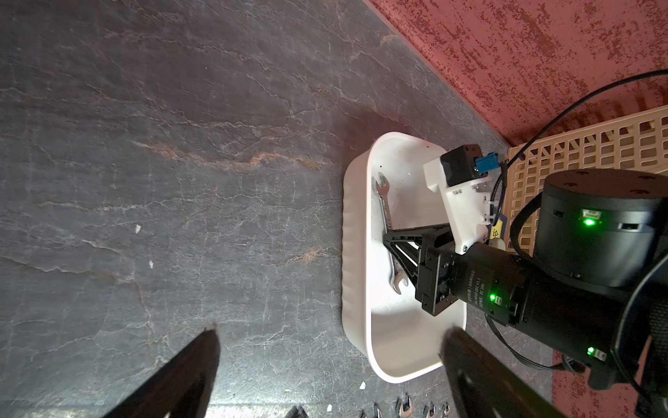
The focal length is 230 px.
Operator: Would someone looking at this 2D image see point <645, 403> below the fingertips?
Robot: Yes
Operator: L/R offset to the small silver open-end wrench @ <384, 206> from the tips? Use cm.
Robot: Right 7.5 cm
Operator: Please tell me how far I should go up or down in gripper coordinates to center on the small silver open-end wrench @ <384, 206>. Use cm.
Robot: Down 5.8 cm
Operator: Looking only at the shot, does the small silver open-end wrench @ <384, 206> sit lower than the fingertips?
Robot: No
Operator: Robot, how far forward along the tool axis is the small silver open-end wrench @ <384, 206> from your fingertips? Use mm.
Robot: 230 mm
